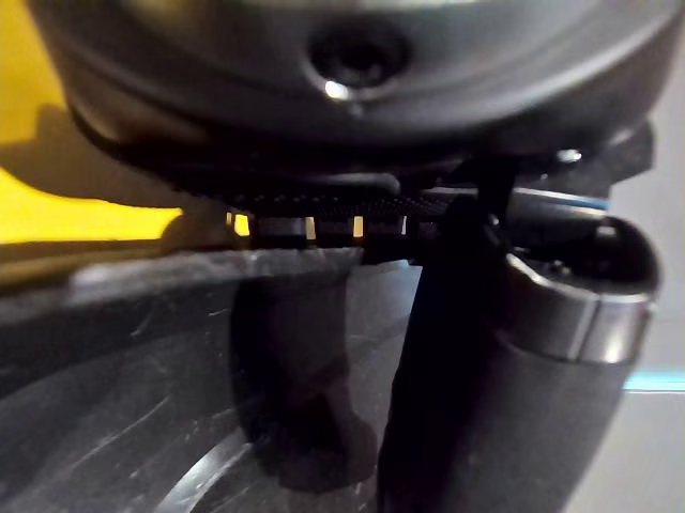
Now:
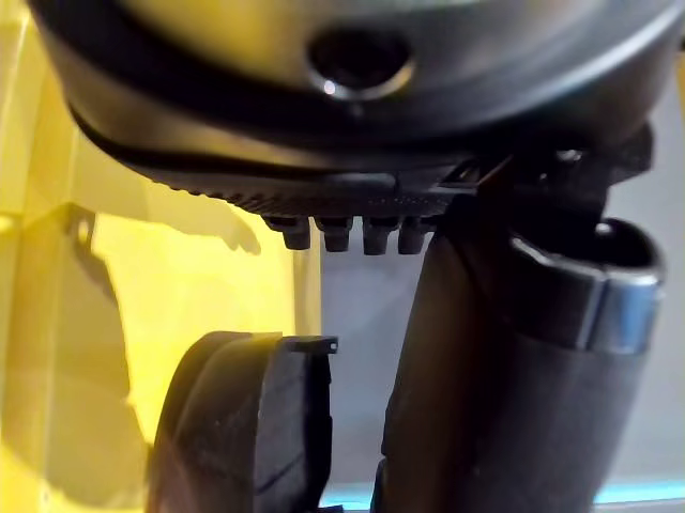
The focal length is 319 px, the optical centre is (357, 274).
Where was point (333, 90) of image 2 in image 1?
moved
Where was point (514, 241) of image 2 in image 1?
on the gripper
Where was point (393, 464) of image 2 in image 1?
on the gripper
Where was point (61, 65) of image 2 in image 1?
on the gripper
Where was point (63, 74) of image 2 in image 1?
on the gripper
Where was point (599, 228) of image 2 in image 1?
on the gripper
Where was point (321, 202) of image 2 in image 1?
on the gripper
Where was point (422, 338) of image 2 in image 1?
on the gripper
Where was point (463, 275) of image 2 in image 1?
on the gripper
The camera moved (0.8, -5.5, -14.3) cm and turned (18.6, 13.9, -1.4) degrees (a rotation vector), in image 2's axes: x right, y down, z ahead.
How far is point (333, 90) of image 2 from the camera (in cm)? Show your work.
In image 1: it moved, so can't triangulate
Depth by eye ≈ 4.3 cm
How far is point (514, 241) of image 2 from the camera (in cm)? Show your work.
In image 1: it moves with the camera, so can't triangulate
Depth by eye ≈ 4.5 cm
